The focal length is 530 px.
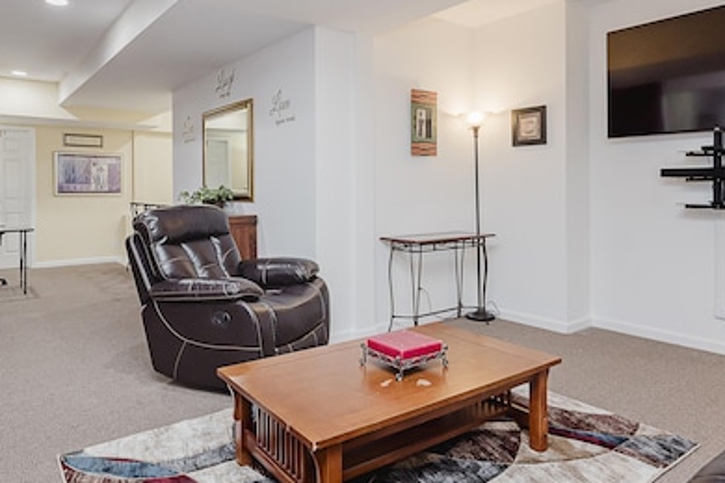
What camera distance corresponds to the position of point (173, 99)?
20.4 ft

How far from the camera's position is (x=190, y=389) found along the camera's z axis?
298 centimetres

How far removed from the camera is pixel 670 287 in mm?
3999

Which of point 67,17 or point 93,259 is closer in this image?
point 67,17

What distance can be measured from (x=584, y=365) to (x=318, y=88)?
2.56 metres

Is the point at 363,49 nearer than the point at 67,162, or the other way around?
the point at 363,49

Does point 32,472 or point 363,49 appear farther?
point 363,49

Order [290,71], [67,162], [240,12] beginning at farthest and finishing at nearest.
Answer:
[67,162]
[290,71]
[240,12]

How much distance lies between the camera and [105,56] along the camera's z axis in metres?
4.82

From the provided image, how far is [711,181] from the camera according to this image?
12.1 ft

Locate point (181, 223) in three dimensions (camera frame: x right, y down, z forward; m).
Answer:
(-1.18, -0.12, 3.39)

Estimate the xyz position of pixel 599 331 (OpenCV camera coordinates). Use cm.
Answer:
(180, 66, 430)

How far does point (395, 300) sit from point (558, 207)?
4.82ft

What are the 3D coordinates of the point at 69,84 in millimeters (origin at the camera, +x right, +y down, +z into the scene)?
(-3709, -1985, 6322)

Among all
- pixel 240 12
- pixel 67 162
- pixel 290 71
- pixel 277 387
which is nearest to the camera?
pixel 277 387

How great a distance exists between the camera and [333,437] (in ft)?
5.34

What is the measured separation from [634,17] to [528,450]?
3303mm

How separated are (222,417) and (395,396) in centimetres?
107

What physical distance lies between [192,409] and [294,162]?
6.74 feet

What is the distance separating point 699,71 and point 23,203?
819 centimetres

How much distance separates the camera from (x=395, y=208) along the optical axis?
14.2ft

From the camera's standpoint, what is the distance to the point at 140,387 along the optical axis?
2.99 meters

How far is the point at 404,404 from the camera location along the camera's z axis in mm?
1875
